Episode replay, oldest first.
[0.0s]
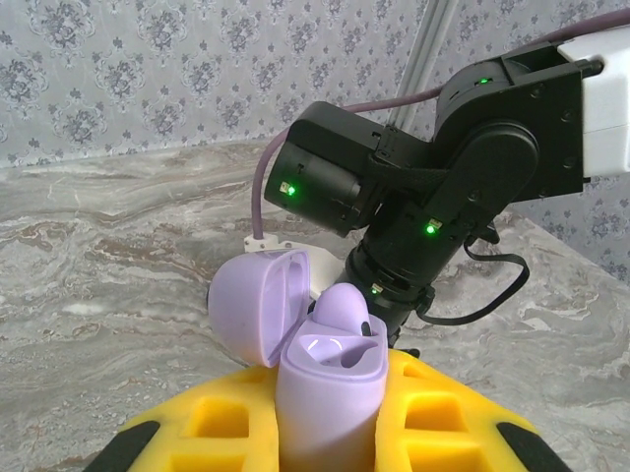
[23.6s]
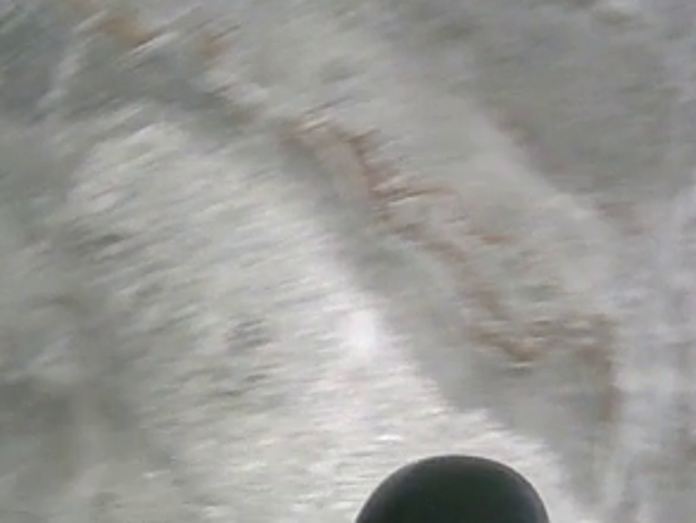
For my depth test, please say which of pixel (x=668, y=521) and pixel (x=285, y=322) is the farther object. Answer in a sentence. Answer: Pixel (x=668, y=521) lies farther out.
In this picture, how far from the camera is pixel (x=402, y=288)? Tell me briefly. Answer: Close to 19 cm.
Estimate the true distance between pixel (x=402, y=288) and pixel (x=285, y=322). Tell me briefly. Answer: Roughly 3 cm.
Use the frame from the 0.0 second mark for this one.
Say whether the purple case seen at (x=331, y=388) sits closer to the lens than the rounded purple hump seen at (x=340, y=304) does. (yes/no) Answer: Yes.
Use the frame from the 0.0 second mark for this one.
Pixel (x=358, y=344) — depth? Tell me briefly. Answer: Somewhere near 8 cm.
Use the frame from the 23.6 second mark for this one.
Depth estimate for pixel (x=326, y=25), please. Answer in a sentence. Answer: I'd estimate 18 cm.
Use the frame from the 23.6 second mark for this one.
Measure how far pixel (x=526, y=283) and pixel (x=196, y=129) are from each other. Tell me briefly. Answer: Best guess: 10 cm.
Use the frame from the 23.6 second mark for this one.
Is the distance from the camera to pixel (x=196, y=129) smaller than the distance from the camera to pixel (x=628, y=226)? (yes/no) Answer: Yes.
